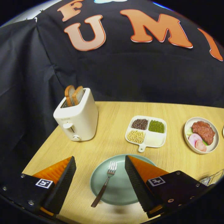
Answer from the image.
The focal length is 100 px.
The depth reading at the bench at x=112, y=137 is forty-two centimetres.
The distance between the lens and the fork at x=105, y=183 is twenty-four centimetres.
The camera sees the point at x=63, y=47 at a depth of fifty-four centimetres.
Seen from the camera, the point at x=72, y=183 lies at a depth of twenty-five centimetres.
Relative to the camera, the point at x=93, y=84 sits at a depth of seventy-three centimetres.
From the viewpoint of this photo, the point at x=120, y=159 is thirty-one centimetres away.
